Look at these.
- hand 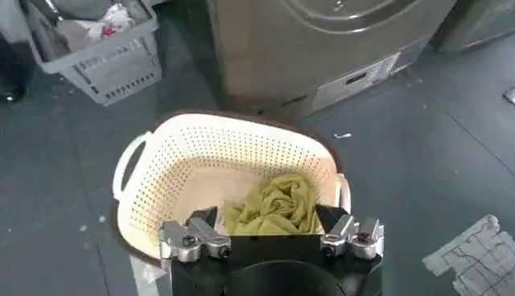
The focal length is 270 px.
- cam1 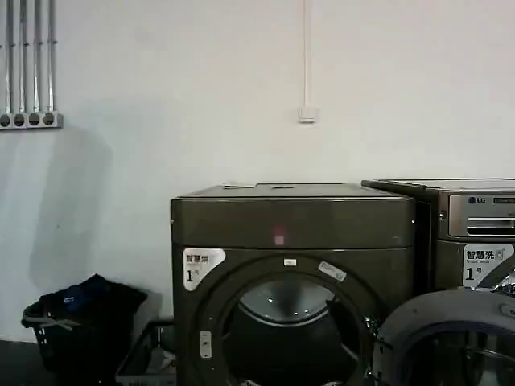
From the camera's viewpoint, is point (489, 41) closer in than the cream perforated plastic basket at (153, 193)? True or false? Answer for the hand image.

false

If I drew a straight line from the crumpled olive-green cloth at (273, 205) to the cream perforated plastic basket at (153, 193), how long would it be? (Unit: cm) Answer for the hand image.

24.9 cm

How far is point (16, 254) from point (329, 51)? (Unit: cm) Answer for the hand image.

82.6 cm

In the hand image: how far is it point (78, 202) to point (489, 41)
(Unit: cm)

134.9 cm

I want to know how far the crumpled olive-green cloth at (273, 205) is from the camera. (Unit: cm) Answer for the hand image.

57.4 cm

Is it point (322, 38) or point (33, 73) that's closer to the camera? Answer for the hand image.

point (322, 38)

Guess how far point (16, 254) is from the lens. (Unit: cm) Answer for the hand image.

58.6 cm

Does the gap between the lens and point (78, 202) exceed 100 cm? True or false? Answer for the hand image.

false

